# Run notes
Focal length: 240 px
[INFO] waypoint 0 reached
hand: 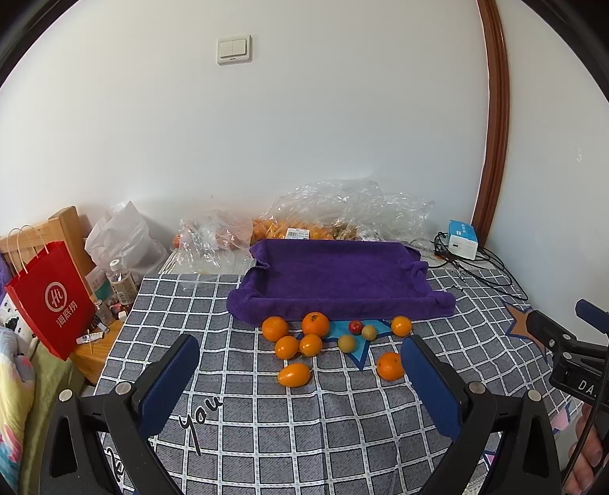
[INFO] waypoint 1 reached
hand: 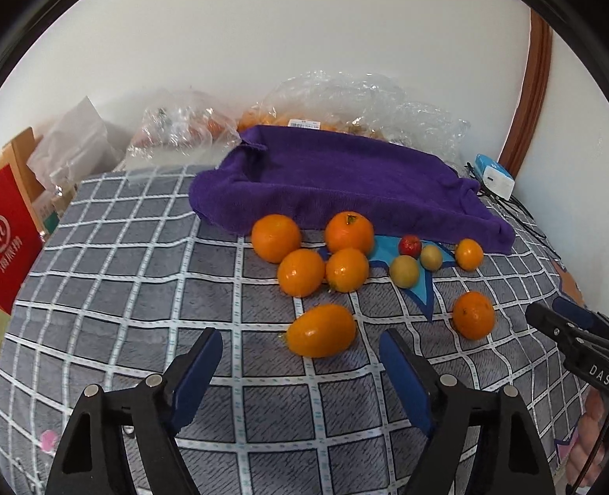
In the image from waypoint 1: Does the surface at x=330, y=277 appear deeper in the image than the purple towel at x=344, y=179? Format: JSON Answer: {"value": false}
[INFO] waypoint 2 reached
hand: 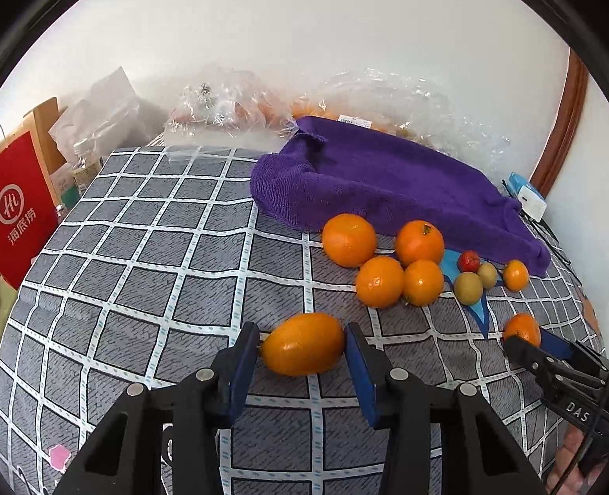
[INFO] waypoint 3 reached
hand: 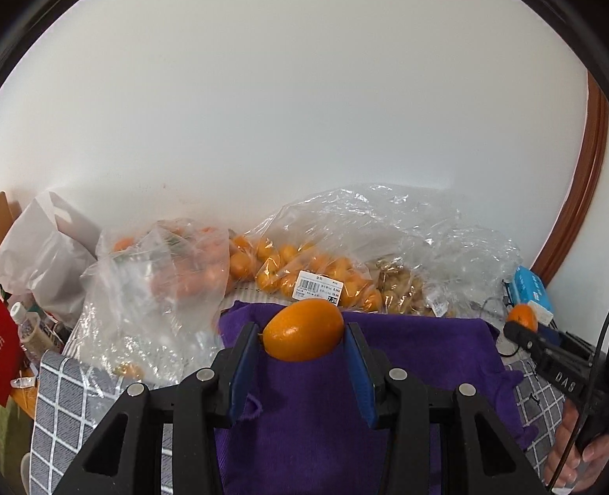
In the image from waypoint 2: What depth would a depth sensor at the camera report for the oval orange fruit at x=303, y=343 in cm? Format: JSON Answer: {"value_cm": 9.8}
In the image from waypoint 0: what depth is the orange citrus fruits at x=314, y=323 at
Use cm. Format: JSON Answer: {"value_cm": 33.7}
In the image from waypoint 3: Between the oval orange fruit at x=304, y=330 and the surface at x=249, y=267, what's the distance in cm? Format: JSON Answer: {"value_cm": 21.9}
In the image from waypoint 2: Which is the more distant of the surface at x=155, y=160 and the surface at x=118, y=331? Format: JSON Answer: {"value": "surface at x=155, y=160"}
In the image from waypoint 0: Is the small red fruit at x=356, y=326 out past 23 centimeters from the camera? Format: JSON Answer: {"value": true}
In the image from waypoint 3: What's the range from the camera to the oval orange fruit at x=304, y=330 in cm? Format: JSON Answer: {"value_cm": 10.2}
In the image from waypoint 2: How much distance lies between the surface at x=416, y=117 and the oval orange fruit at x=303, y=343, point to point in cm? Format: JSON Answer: {"value_cm": 48.2}
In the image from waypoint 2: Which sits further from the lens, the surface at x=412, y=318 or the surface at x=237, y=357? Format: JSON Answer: {"value": "surface at x=412, y=318"}
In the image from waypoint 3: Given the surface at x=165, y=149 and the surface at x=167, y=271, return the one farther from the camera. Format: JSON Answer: {"value": "surface at x=165, y=149"}
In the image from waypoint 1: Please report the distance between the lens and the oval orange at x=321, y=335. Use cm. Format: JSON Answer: {"value_cm": 12.6}
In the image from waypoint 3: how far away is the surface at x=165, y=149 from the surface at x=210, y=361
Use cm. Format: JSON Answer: {"value_cm": 29.2}
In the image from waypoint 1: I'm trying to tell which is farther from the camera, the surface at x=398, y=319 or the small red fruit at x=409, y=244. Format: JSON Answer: {"value": "small red fruit at x=409, y=244"}
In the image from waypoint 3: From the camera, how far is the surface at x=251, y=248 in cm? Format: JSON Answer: {"value_cm": 31.6}
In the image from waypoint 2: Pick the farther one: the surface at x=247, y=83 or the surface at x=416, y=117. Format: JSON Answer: {"value": "surface at x=416, y=117"}
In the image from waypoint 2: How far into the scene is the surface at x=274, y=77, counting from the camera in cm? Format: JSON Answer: {"value_cm": 40.1}
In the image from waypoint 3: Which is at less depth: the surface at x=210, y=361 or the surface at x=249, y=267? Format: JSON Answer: {"value": "surface at x=210, y=361"}
